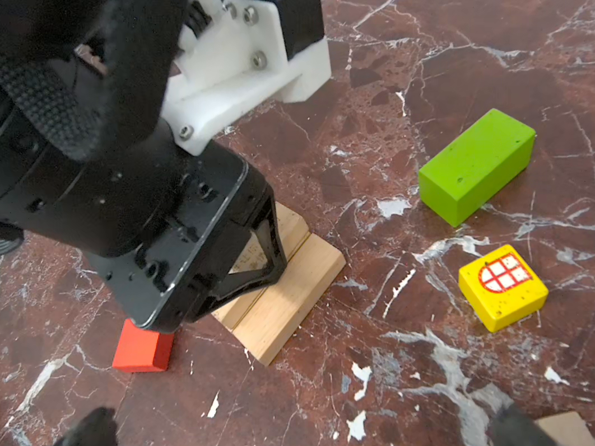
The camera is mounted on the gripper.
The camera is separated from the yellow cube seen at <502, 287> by 18.5 centimetres.
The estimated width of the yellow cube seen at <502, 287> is 3.2 centimetres.
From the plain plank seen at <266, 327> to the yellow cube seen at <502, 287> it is 12.6 centimetres.
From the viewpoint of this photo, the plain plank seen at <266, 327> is 21.9 centimetres away.
